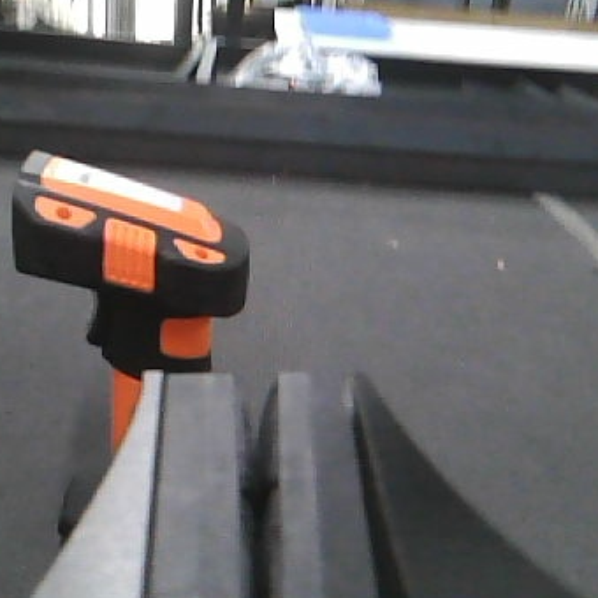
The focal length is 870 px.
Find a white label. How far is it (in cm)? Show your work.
Location: (69, 171)
Opposite edges: (49, 166), (181, 204)
Size in the image = √((181 − 49)² + (204 − 166)²) = 137 px
Physical size ≈ 5.8 cm
Depth = focal length × physical size / size in the image = 870 × 5.8 / 137 = 36.8 cm
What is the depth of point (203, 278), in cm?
35.1
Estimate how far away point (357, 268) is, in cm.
74.8
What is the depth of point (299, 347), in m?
0.613
